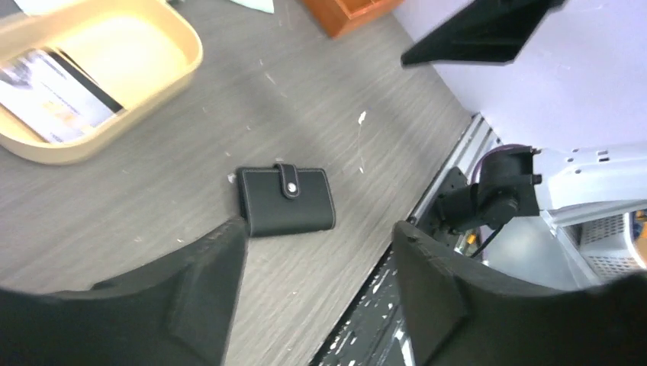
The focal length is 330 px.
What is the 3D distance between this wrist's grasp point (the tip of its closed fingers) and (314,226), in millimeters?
213

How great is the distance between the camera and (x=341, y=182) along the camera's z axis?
42.7 cm

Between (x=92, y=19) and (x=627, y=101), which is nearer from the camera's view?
(x=92, y=19)

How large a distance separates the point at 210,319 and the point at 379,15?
642mm

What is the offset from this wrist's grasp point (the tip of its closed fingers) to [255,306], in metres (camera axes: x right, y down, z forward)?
(-0.063, 0.098, 0.165)

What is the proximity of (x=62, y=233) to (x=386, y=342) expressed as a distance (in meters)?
0.334

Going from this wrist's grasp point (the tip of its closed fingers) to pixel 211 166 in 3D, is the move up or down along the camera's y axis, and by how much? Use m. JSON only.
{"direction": "up", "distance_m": 0.037}

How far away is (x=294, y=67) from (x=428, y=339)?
42.0 cm

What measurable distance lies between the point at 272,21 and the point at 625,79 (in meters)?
0.584

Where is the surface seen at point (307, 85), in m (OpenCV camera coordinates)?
(-0.021, -0.138, 0.455)

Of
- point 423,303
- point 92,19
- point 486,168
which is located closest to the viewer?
point 423,303

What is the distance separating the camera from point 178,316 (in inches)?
3.06

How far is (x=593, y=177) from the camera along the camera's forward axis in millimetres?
356

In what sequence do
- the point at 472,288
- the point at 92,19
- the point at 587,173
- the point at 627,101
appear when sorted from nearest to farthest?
the point at 472,288, the point at 92,19, the point at 587,173, the point at 627,101

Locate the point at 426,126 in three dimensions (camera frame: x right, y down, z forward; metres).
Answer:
(0.183, -0.103, 0.580)

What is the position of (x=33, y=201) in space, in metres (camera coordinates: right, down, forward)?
(-0.223, 0.013, 0.251)

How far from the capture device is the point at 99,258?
26.1 centimetres

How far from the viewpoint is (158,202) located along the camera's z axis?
30.0cm

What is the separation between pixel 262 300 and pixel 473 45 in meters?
0.282

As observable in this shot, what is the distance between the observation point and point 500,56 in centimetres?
23.8

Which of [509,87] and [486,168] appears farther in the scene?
[509,87]

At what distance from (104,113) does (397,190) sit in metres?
0.365

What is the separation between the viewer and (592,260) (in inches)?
27.94

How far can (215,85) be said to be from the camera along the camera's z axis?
375 mm

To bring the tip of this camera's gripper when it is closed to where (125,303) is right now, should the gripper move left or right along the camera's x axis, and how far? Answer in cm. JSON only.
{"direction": "left", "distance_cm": 3.2}

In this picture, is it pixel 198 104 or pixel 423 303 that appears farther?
pixel 198 104

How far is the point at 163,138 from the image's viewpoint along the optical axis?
1.056 ft
